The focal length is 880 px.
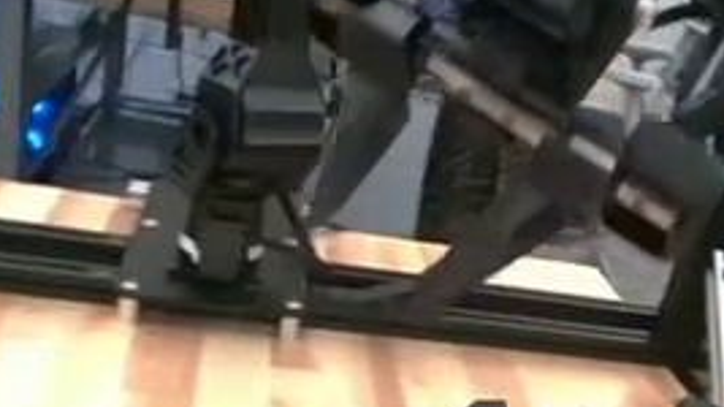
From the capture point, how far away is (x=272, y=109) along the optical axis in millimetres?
574

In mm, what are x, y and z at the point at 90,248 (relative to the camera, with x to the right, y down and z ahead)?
(-188, 34, 664)

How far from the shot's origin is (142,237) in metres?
0.67

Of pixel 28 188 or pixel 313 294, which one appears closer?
pixel 313 294

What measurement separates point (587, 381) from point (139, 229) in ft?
1.15

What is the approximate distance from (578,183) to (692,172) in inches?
1.59

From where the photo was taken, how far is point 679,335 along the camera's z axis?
0.67 metres

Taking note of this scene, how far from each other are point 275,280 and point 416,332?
0.357 feet

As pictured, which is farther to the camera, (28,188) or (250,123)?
(28,188)

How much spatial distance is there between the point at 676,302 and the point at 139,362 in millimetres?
395

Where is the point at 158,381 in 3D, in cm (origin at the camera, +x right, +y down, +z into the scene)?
(-12.0, 10.8, 54.9)

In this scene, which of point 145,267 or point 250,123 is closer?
point 250,123

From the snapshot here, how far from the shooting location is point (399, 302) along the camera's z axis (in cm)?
65.5

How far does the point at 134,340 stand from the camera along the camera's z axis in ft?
1.93

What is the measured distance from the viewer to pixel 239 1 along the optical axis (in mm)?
586

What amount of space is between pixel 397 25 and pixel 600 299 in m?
0.45

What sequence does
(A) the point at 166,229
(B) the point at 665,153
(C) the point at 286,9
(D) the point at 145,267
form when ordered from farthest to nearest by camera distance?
(A) the point at 166,229 → (D) the point at 145,267 → (C) the point at 286,9 → (B) the point at 665,153

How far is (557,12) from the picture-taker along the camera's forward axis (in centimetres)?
27.8

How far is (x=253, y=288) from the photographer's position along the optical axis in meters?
0.63

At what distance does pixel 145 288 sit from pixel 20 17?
1.36 m

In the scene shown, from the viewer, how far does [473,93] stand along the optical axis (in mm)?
330

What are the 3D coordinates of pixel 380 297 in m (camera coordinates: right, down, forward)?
(0.015, 0.069, 0.651)

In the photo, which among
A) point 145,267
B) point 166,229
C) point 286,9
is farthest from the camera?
point 166,229
